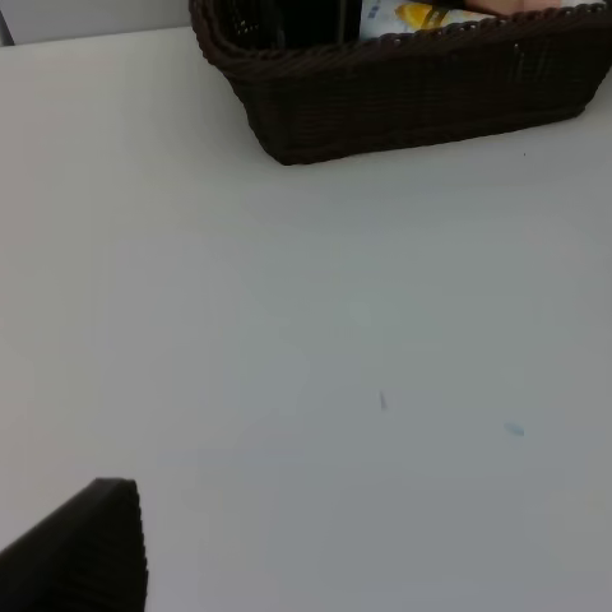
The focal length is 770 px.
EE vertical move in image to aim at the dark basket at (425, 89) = up
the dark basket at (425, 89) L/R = right
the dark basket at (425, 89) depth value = 0.502 m
